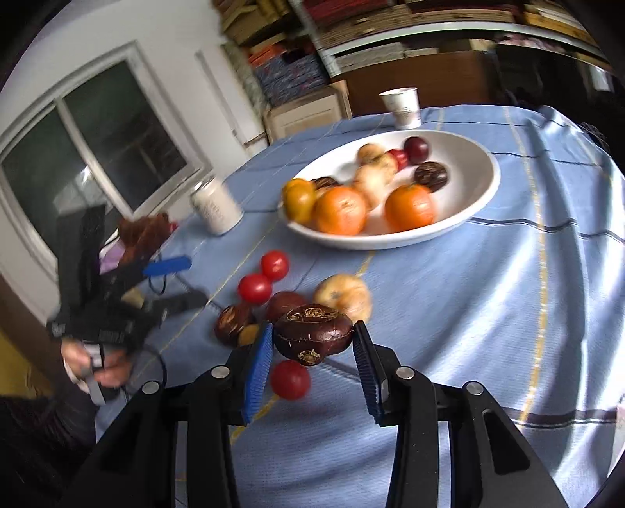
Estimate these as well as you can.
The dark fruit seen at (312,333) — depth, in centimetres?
10.8
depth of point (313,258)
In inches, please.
9.5
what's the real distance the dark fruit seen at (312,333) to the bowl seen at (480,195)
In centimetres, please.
17.5
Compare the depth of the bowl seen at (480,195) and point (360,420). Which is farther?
bowl seen at (480,195)
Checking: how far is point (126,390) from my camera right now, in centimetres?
19.0
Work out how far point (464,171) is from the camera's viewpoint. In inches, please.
8.9
